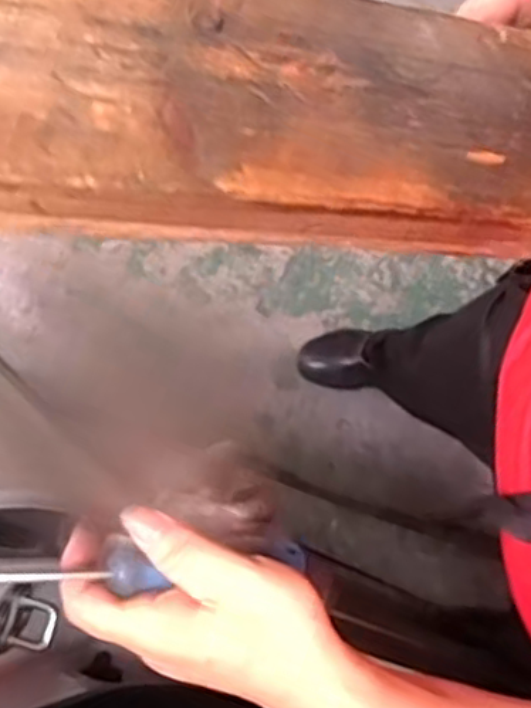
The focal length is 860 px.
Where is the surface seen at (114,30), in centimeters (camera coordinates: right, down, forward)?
(-5.1, -10.9, 29.8)

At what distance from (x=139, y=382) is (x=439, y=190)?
124.1cm

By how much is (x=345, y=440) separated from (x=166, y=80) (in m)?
1.279

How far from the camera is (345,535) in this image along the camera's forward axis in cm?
149.9

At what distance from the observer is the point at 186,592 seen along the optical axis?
1.253 ft

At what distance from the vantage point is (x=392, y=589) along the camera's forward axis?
1.422m

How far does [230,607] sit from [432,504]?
1.153 m

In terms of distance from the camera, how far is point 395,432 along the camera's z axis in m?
1.511

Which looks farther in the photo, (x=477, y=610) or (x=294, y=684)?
(x=477, y=610)

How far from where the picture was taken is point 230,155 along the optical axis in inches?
12.00

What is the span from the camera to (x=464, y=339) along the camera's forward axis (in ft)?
2.708

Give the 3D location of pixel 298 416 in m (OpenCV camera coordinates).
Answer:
(0.061, 0.114, 1.553)

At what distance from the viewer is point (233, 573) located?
0.378 metres

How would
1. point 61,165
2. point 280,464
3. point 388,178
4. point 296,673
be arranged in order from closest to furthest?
point 61,165, point 388,178, point 296,673, point 280,464

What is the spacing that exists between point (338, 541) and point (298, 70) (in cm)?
125.8

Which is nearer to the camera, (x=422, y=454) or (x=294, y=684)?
(x=294, y=684)

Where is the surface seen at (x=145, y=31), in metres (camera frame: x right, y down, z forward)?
(-0.041, -0.110, 0.303)

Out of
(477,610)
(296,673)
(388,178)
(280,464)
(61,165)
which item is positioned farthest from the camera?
(280,464)

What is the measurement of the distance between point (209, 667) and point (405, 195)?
215 millimetres

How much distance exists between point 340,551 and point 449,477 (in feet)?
0.753

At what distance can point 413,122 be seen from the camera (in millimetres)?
341

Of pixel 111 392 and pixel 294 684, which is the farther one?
pixel 111 392

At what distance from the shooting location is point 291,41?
0.328 meters
